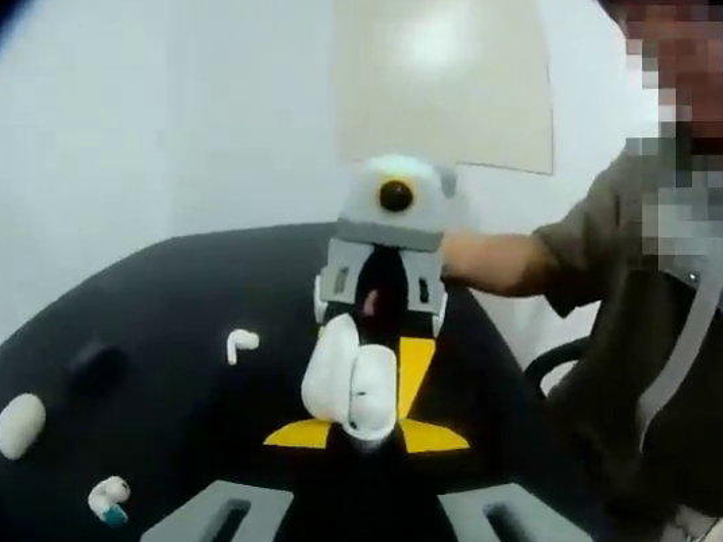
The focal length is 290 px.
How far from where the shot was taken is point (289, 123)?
610mm

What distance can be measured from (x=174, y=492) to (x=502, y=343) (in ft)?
0.745

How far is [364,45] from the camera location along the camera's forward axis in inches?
21.13

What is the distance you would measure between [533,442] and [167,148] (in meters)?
0.916

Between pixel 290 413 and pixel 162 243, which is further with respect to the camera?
pixel 162 243

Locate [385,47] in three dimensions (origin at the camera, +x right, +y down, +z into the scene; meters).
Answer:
(0.053, -0.546, 0.538)

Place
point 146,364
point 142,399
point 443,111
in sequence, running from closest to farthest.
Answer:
point 142,399 < point 146,364 < point 443,111

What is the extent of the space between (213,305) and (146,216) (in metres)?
0.575

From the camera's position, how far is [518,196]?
65.5 cm

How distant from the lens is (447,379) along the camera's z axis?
0.158 metres

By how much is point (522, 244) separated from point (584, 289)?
11.0 cm

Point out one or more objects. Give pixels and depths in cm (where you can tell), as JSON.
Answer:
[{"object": "white oval case", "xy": [19, 425]}, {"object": "black case", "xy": [96, 360]}, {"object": "open white charging case", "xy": [339, 376], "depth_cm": 10.2}, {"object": "yellow T-mark", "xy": [416, 374], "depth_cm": 13.6}, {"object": "black table", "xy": [170, 293], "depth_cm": 30.1}, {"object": "person", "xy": [629, 374]}]

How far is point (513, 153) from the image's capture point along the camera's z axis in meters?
0.617

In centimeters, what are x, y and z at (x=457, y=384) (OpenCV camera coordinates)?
(5.7, 6.7, 15.2)

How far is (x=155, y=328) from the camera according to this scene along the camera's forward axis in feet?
0.719

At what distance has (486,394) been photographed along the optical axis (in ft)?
0.465

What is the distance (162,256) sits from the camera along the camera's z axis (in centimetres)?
48.9

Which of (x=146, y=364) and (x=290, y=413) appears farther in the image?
(x=146, y=364)
